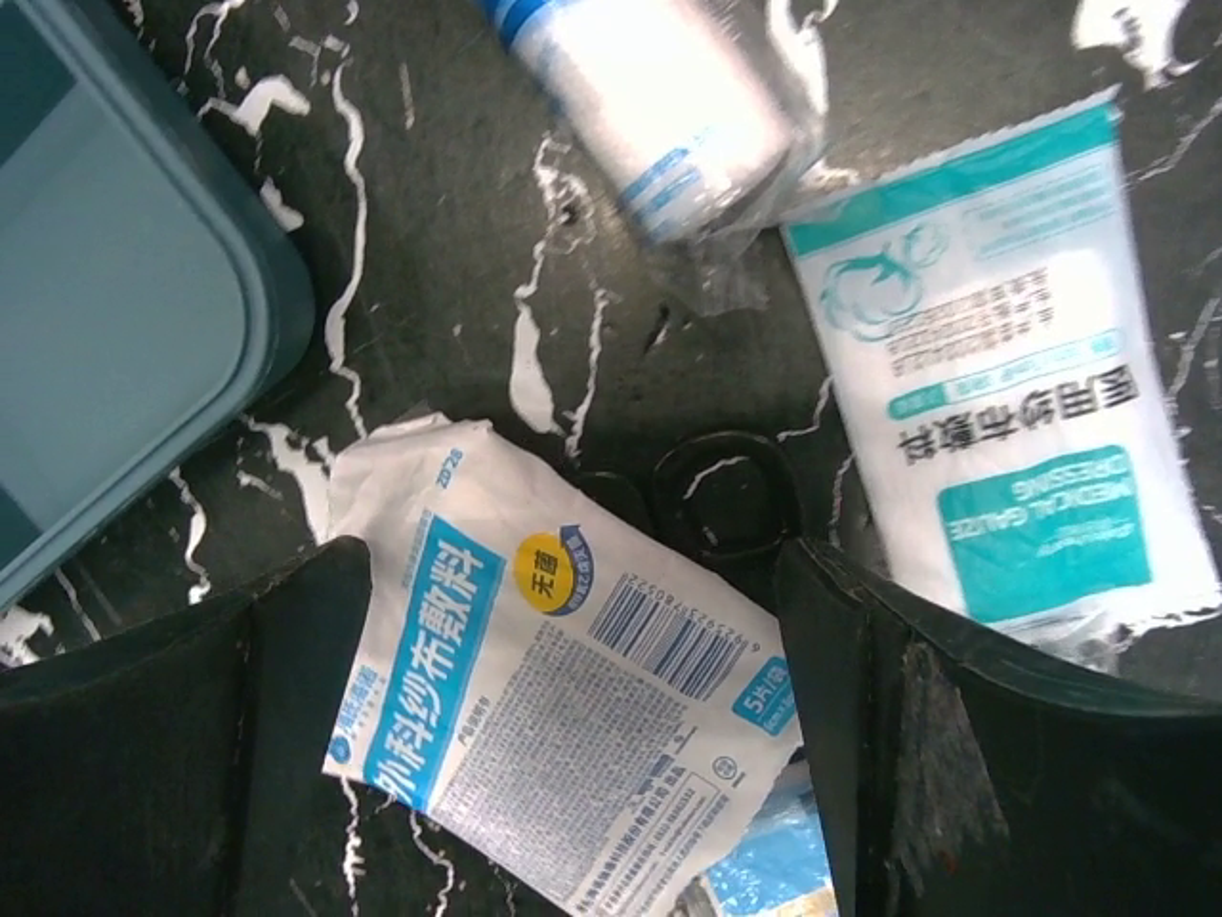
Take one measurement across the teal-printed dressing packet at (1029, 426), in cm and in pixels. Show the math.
True span: about 10.3 cm
Edges: (945, 158), (1097, 641)
Span in the image = sqrt((1097 - 945)^2 + (641 - 158)^2) = 506 px
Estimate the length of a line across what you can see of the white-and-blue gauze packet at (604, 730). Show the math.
True span: about 9.3 cm
Edges: (371, 574), (747, 825)
Span in the image = sqrt((747 - 371)^2 + (825 - 574)^2) = 452 px
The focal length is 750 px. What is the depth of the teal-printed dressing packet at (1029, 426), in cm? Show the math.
Depth = focal length * true span / span in the image = 750 * 10.3 / 506 = 15.3 cm
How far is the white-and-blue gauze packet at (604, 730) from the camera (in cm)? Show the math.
Depth = focal length * true span / span in the image = 750 * 9.3 / 452 = 15.4 cm
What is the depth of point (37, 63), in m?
0.15
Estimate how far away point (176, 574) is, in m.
0.19
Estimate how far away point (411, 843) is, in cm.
19.8
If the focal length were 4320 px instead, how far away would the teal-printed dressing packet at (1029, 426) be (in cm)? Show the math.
Depth = focal length * true span / span in the image = 4320 * 10.3 / 506 = 87.9 cm
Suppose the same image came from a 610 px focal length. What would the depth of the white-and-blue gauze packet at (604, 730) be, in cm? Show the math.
Depth = focal length * true span / span in the image = 610 * 9.3 / 452 = 12.6 cm
